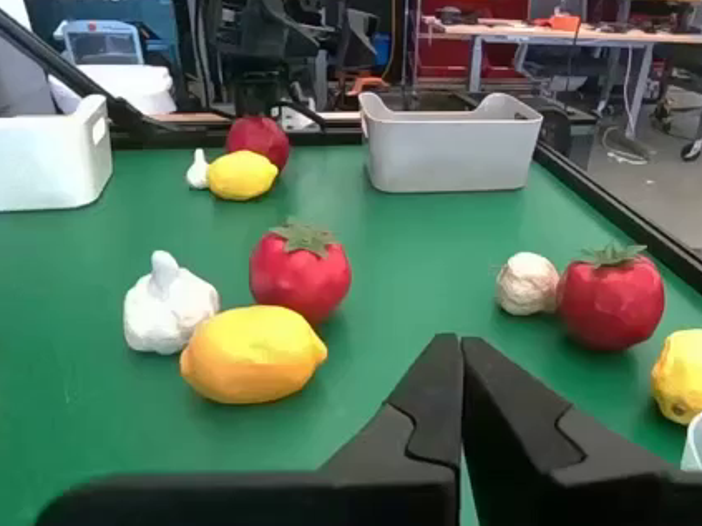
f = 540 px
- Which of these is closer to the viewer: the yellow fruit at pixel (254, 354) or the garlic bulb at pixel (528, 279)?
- The yellow fruit
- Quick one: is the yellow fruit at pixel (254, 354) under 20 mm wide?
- No
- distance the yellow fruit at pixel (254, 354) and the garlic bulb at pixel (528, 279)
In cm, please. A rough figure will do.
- 19 cm
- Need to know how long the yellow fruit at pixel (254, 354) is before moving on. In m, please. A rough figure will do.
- 0.08 m
